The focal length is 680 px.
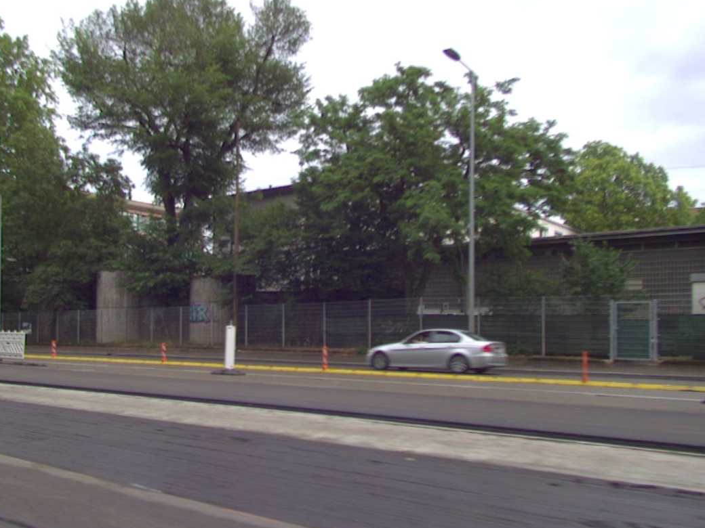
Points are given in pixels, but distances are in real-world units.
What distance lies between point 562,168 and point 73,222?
1609 inches

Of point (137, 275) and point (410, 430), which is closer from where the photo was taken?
point (410, 430)

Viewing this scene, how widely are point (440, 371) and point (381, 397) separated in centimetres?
967

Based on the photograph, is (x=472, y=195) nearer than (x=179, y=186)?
Yes

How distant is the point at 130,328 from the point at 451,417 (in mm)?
36241

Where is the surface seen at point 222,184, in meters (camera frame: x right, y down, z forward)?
(-7.85, -4.64, 40.27)

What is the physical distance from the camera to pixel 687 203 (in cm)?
6440

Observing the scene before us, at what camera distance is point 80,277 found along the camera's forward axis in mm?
43418

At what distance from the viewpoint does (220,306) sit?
35.7 m

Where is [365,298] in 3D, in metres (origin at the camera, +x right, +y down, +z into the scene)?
(0.50, 1.54, 31.53)

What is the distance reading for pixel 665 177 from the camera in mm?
66591

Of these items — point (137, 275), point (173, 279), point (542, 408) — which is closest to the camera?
point (542, 408)

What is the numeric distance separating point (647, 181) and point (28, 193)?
2014 inches

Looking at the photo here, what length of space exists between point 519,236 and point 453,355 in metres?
7.62

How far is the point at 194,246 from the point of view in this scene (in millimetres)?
38850

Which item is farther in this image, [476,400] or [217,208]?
[217,208]

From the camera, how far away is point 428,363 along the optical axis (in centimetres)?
2160

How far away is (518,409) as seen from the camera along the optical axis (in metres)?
10.4

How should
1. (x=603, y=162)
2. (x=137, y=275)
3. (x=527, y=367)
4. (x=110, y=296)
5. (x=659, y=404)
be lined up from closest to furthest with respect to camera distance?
(x=659, y=404), (x=527, y=367), (x=137, y=275), (x=110, y=296), (x=603, y=162)

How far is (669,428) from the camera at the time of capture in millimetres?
8788

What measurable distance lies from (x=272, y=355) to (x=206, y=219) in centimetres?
1100

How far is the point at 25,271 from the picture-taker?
4938 cm

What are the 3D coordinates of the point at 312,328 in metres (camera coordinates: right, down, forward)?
(-2.28, 3.46, 37.15)
